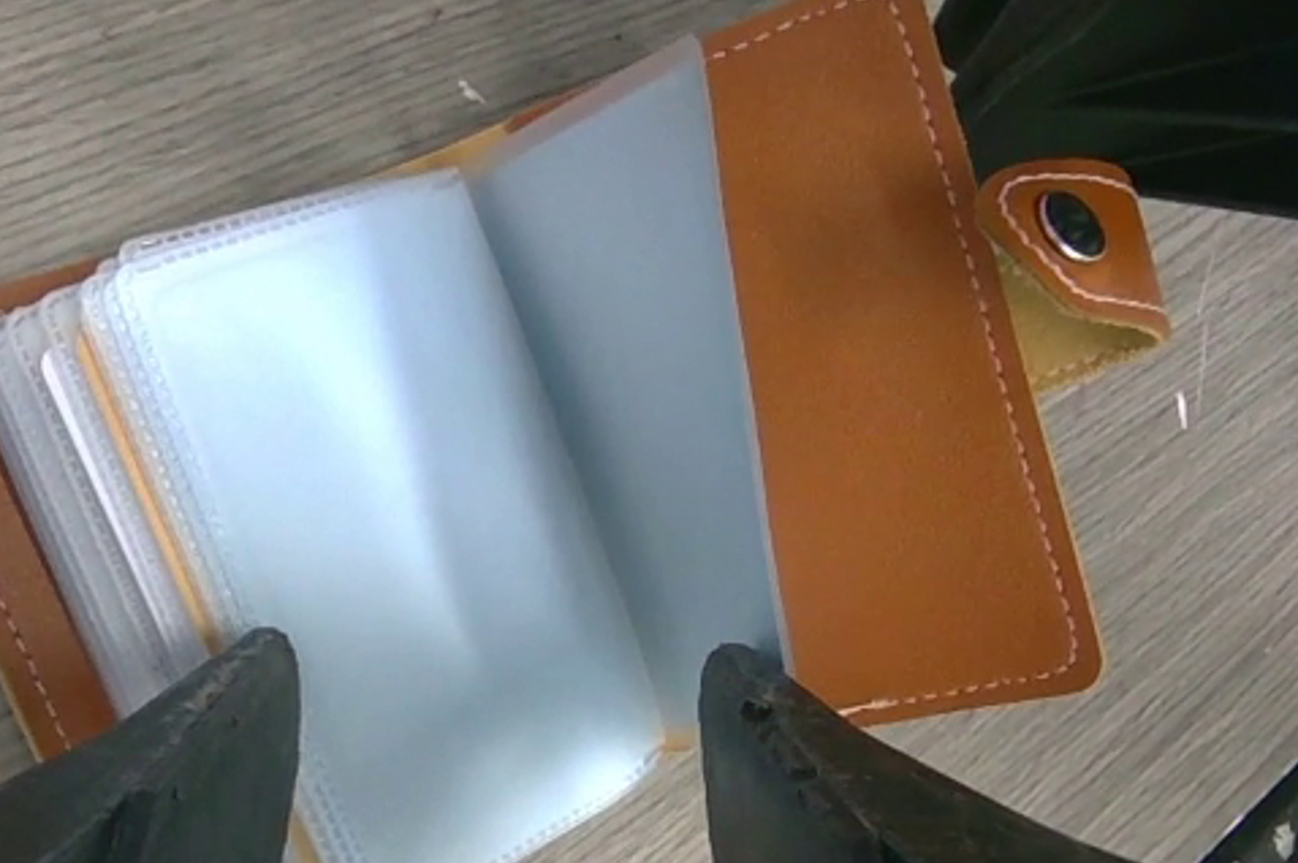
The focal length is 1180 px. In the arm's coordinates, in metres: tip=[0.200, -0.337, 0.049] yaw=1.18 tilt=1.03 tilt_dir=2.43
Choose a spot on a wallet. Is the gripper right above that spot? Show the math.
Wallet: pixel (541, 413)
Where the gripper would land: (459, 661)
Error right in the image ≈ 0.011 m
Error up in the image ≈ 0.034 m
Image right, in the arm's axes = (cos(yaw), sin(yaw)) = (cos(1.18), sin(1.18)) = (0.381, 0.925)
Image up, in the arm's axes = (-sin(yaw), cos(yaw)) = (-0.925, 0.381)
Move = error right × image right + error up × image up = 0.011 × (0.381, 0.925) + 0.034 × (-0.925, 0.381) = (-0.027, 0.023) m
Goal = tip + move = (0.200, -0.337) + (-0.027, 0.023) = (0.173, -0.314) m
Distance to move = √((-0.027)² + 0.023²) = 0.035 m
Lined up (within 0.02 m)? 0.035 ≥ 0.02, so no
